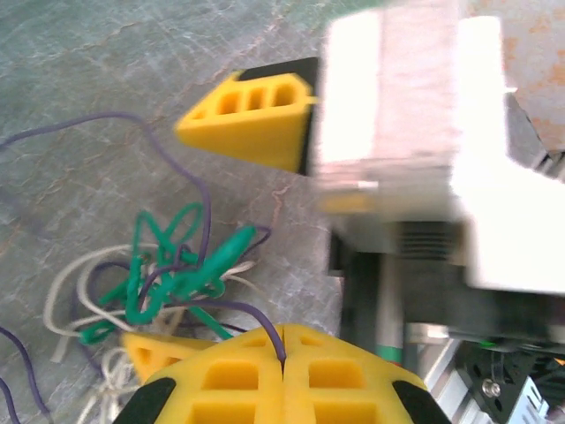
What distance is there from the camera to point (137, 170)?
0.651ft

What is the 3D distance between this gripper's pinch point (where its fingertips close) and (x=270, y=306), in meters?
0.127

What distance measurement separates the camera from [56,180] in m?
0.178

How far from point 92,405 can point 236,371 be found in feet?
0.442

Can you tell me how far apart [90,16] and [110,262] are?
14.7 centimetres

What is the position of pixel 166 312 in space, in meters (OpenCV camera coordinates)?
(-0.059, 0.052, 0.182)

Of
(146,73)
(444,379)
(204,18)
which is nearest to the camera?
(146,73)

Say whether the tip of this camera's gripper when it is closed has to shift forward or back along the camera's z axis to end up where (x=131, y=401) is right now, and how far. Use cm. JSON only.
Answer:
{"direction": "back", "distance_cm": 3.6}

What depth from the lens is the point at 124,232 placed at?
0.188 meters

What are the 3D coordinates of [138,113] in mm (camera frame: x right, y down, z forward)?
(-83, -59, 206)

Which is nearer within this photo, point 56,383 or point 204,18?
point 56,383

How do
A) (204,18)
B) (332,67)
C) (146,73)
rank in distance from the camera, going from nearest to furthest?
(332,67), (146,73), (204,18)

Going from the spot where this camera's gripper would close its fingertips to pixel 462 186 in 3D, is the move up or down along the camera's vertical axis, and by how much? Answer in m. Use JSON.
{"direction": "up", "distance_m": 0.038}

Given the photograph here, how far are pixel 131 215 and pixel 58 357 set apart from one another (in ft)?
0.250

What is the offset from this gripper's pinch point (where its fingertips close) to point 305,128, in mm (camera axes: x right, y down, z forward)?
(9, -67, 40)

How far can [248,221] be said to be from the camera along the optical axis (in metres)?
0.224

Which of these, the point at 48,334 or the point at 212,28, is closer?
the point at 48,334

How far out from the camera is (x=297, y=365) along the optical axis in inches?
2.72

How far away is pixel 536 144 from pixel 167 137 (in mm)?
467

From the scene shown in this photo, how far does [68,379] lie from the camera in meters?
0.162

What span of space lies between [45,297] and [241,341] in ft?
0.439

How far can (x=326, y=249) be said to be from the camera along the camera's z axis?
0.814ft

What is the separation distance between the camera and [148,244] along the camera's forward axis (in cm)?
19.2

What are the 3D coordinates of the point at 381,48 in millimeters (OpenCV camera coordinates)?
(18, -29, 60)

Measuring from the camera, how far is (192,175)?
0.213 metres

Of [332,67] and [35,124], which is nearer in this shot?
[332,67]

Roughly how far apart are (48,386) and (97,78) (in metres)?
0.163
